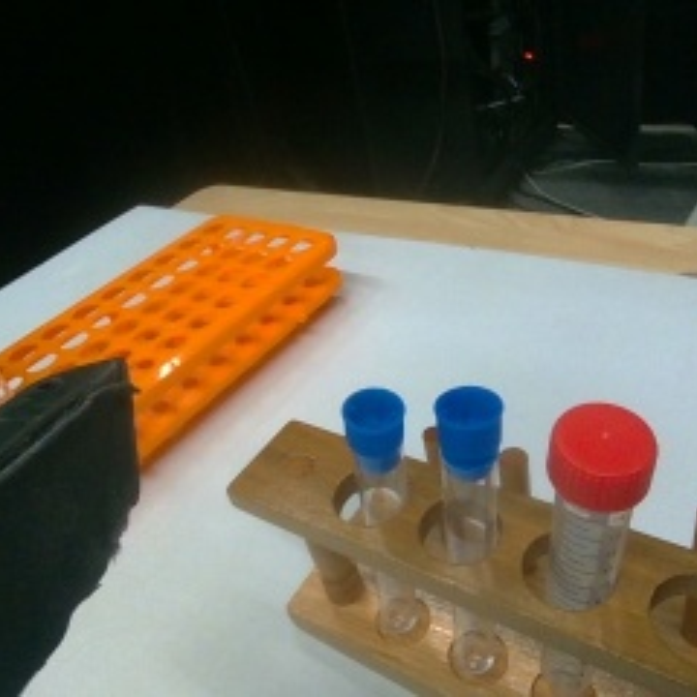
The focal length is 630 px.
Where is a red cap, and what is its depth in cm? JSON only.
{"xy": [602, 442], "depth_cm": 12.5}
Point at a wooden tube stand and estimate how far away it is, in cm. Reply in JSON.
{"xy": [294, 486], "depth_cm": 19.5}
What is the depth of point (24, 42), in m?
1.154
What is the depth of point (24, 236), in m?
1.212
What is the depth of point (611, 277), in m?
0.397
